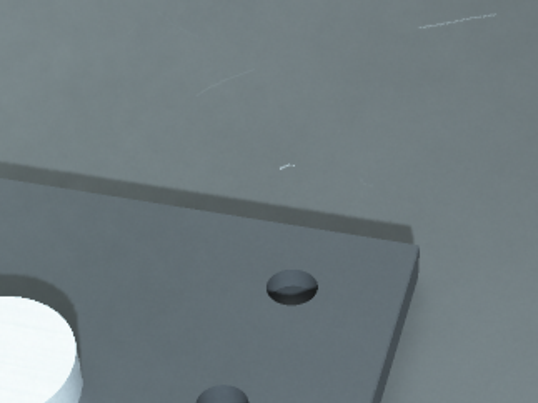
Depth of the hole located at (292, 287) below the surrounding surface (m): 0.006
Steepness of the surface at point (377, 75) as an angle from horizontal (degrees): 0
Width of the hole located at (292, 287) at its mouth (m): 0.014
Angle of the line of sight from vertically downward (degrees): 49
